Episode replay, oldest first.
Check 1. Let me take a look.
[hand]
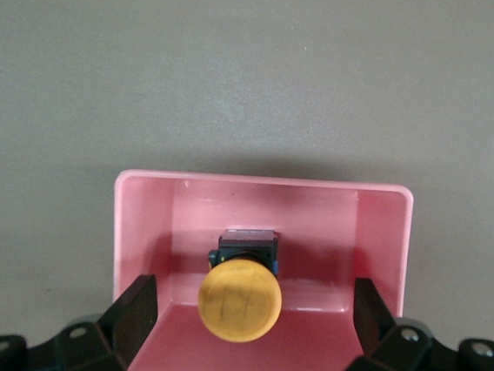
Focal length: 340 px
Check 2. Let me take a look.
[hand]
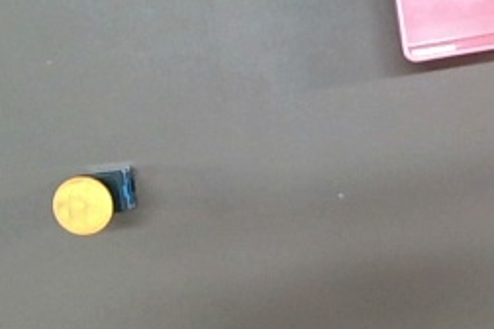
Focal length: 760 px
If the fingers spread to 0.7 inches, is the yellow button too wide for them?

yes

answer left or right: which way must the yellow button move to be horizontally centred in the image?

right

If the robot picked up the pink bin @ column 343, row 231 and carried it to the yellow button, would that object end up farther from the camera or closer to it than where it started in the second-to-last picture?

closer

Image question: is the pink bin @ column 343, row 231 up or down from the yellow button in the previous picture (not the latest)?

up

